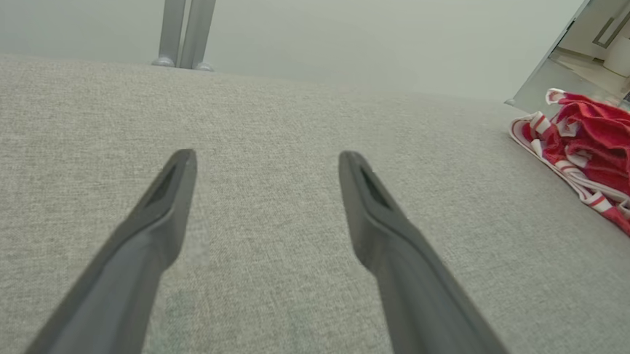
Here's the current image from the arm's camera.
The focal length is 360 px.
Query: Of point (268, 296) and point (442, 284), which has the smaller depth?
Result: Point (442, 284)
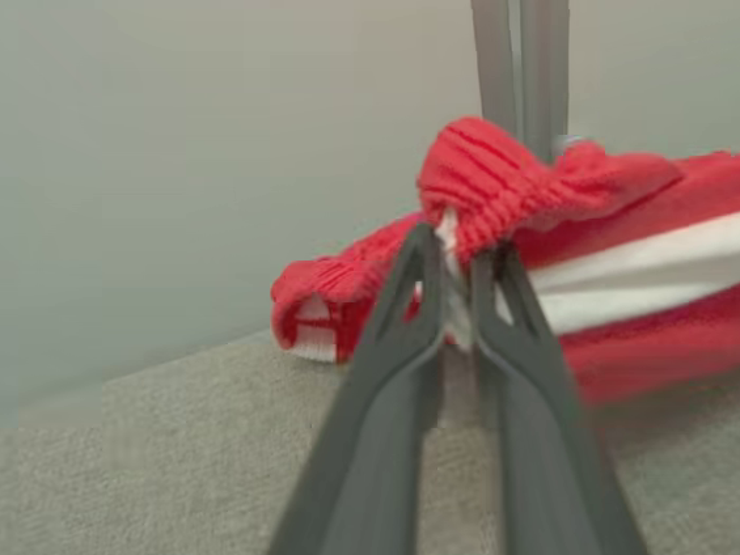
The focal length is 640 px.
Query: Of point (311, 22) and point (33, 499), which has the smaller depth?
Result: Point (33, 499)
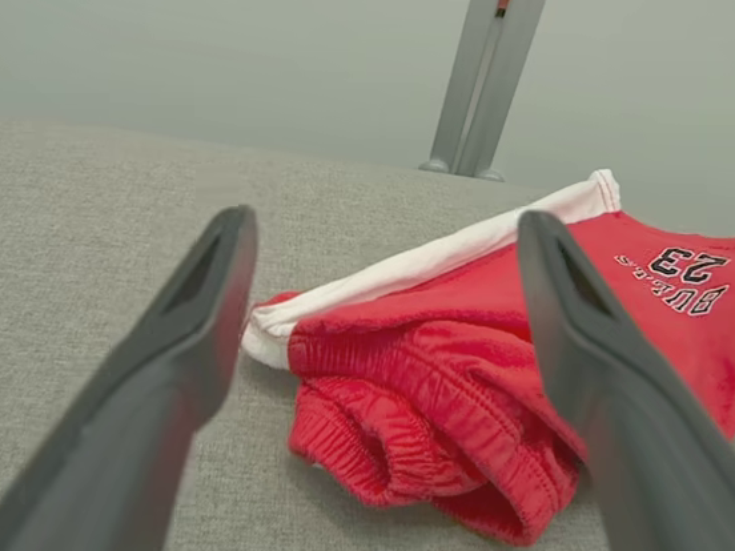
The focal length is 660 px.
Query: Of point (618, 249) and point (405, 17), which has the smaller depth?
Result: Point (618, 249)
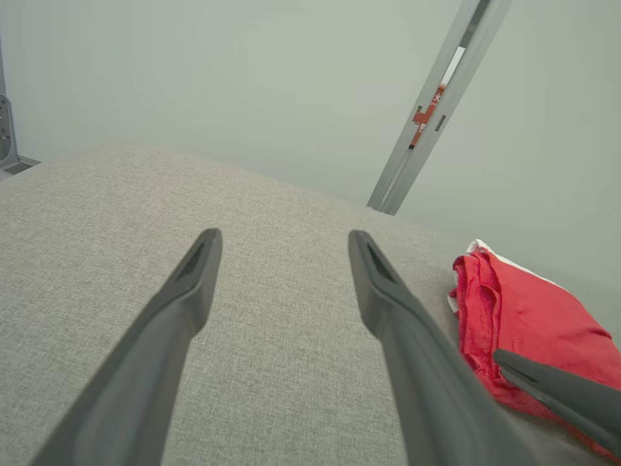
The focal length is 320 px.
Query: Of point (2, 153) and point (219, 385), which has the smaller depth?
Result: Point (219, 385)
